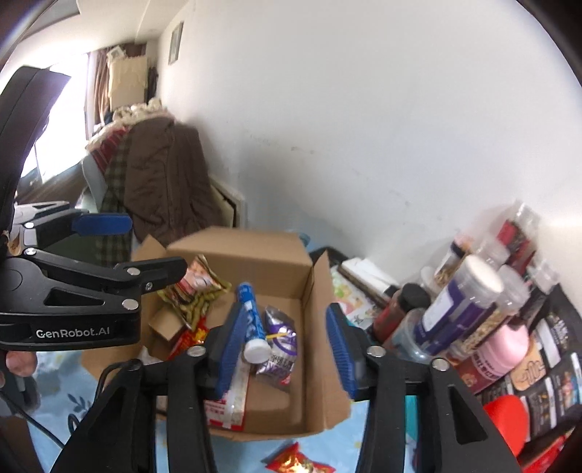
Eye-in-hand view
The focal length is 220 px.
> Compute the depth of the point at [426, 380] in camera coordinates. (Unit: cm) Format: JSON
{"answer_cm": 6.3}
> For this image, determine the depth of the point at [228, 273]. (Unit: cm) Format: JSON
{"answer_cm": 34.6}
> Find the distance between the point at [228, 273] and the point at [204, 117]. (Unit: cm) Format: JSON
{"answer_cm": 98.5}
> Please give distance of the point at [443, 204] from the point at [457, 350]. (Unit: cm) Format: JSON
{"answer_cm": 24.9}
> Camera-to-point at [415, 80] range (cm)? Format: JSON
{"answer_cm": 27.1}
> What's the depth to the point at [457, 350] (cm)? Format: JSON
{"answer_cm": 21.6}
